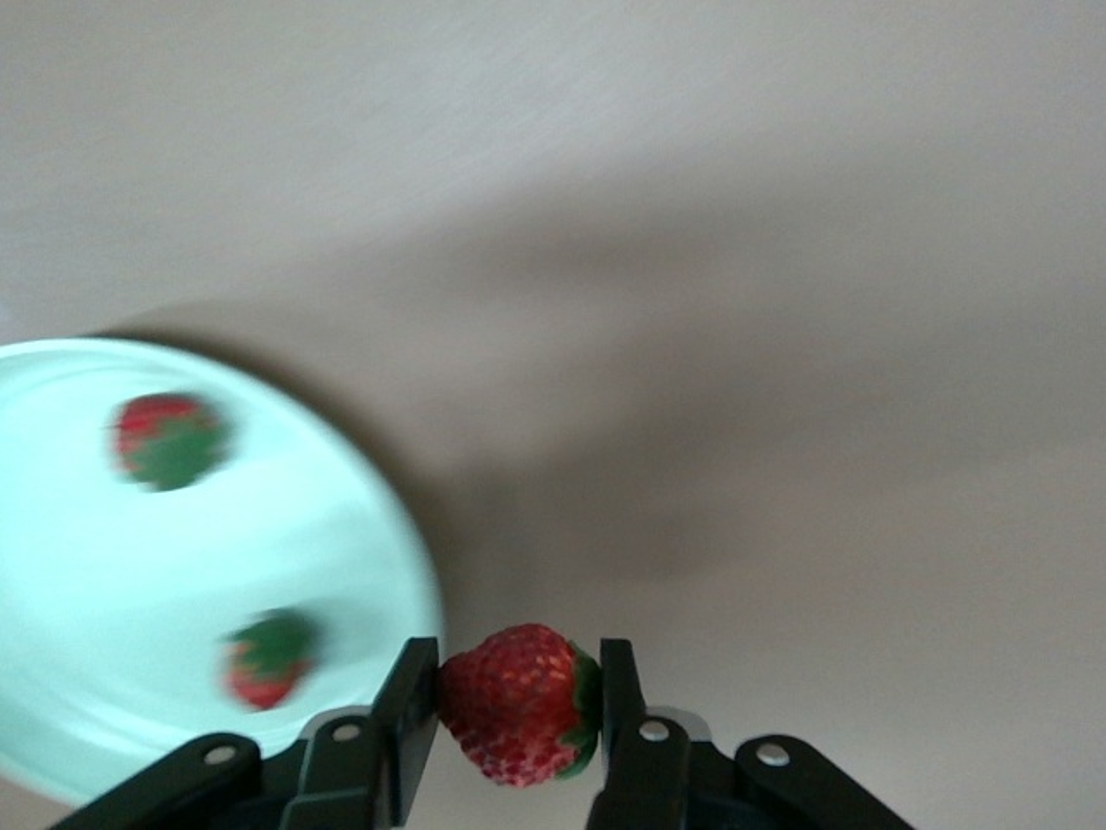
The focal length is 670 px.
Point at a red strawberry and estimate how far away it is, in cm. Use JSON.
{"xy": [517, 706], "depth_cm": 14.3}
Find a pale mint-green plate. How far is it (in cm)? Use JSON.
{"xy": [102, 573], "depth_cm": 25.0}
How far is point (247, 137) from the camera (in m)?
0.202
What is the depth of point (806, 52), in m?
0.192
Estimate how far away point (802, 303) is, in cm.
21.7
